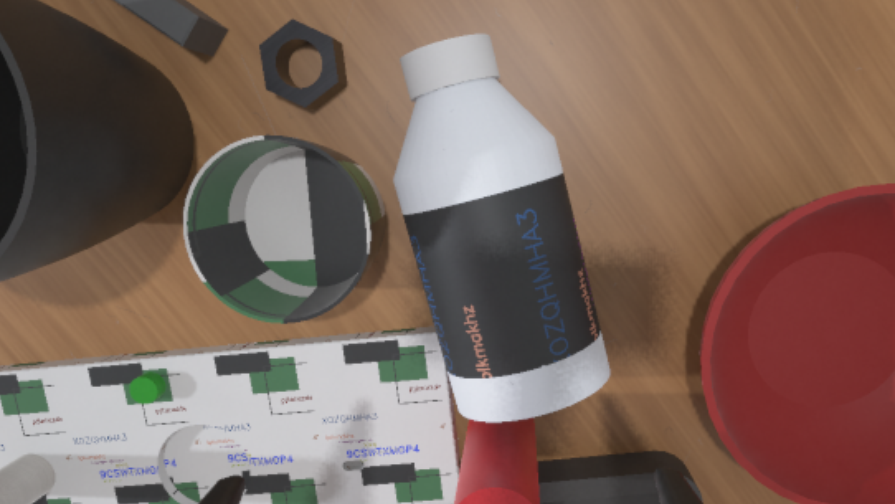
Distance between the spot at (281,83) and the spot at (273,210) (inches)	1.9
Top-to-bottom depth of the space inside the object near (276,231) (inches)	1.5
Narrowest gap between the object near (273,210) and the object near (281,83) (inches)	0.5
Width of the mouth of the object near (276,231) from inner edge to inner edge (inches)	2.3
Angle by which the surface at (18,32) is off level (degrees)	89
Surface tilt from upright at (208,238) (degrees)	4
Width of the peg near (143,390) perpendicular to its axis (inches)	0.4
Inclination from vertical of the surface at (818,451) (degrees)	40
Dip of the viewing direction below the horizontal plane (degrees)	80
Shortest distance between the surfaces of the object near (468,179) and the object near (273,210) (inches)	0.3
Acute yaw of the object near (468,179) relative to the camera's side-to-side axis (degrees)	75
